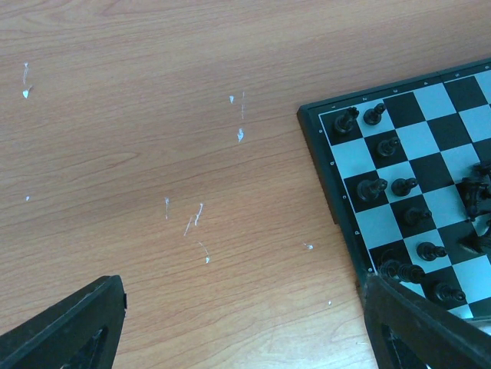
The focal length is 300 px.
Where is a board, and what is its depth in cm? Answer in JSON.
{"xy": [437, 113], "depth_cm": 27.9}
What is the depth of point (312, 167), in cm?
28.3
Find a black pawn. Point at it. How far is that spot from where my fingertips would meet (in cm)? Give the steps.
Where the fingertips would meet: at (244, 294), depth ≈ 9.5 cm
Black pawn: at (372, 117), depth ≈ 26.9 cm
Ahead = object depth - fingertip depth = 26.9 - 9.5 = 17.4 cm
Right of the fingertips ≈ 11.6 cm
Down from the fingertips ≈ -9.6 cm
Straight-line distance = √(ahead² + right² + down²) = √(17.4² + 11.6² + (-9.6)²) = 23.0 cm
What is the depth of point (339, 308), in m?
0.256
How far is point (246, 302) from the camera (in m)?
0.256
